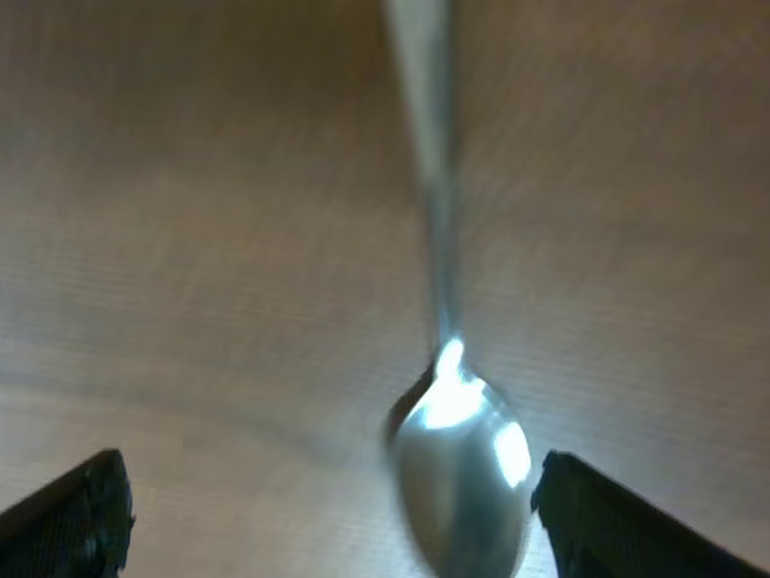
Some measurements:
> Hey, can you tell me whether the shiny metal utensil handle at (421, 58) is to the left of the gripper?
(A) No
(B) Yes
A
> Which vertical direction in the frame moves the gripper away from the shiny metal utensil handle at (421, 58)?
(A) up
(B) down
B
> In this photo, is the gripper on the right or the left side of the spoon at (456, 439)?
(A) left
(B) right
A
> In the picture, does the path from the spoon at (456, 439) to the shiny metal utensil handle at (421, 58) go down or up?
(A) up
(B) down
A
